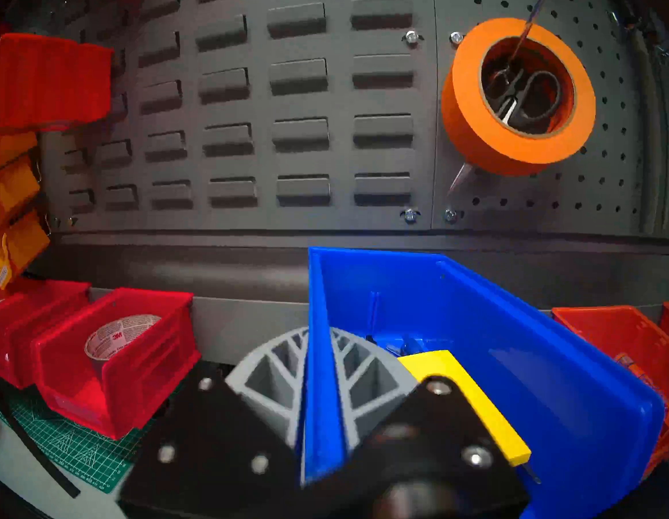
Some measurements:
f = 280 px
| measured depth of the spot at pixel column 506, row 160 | 7 inches. |
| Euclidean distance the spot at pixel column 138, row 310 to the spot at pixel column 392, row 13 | 15 inches. |
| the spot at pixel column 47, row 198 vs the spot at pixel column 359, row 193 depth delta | 2 inches. |
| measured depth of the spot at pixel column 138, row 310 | 11 inches. |
